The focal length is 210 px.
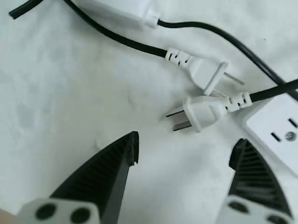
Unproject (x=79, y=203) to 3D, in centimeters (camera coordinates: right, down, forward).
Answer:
(-2.6, 3.2, 7.4)

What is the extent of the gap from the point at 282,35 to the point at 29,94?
19.1 cm

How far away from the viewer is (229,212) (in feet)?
0.233

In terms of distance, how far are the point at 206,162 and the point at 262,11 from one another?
4.16 inches

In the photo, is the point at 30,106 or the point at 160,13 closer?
the point at 160,13

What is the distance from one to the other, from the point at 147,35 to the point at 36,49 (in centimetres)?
9.2

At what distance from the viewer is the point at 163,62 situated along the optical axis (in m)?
0.149

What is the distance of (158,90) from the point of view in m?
0.152

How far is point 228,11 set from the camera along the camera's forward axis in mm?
136

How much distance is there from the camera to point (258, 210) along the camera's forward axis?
0.071 meters

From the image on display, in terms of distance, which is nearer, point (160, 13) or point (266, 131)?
point (266, 131)

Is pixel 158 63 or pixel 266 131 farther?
pixel 158 63

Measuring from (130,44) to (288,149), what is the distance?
0.118 meters

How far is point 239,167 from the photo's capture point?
9.8 centimetres

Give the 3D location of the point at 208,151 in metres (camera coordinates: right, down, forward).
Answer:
(0.039, 0.028, 0.149)

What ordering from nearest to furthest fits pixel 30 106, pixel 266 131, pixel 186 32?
pixel 266 131, pixel 186 32, pixel 30 106

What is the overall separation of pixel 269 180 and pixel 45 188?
17.1 cm

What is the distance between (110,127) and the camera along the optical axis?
6.38 inches

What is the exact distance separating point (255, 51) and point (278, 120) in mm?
47

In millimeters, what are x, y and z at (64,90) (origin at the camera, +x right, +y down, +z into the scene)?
(-70, -17, 167)

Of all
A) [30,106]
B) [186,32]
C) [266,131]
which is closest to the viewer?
[266,131]

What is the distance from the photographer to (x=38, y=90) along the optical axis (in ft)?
0.565

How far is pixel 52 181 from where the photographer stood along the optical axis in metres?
0.177
